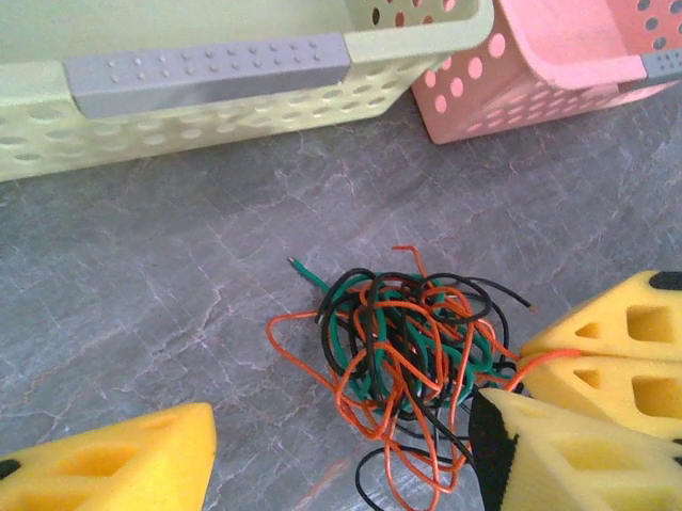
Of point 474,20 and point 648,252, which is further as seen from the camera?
point 648,252

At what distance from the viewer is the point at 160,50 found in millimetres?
113

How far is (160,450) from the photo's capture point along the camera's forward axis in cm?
7.0

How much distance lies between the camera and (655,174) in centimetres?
29.8

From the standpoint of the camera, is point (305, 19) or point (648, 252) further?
point (648, 252)

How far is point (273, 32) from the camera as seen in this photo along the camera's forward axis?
215 mm

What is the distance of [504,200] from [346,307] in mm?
123

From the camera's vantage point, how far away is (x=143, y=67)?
0.110 meters

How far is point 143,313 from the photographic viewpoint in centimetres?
17.5

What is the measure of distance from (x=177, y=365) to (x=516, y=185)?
0.692 ft

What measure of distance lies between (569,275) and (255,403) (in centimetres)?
19.7

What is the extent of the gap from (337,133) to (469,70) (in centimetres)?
7.0

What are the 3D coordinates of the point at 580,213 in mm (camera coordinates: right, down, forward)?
(152, -26, 266)

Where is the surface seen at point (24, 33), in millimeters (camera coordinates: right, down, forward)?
(-135, -95, 177)

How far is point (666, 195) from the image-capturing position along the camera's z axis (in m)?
0.297

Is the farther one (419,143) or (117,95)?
(419,143)

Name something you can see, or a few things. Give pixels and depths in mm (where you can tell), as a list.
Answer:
- cables (406, 351)
- bench (160, 298): 178 mm

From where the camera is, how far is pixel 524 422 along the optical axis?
0.239 ft
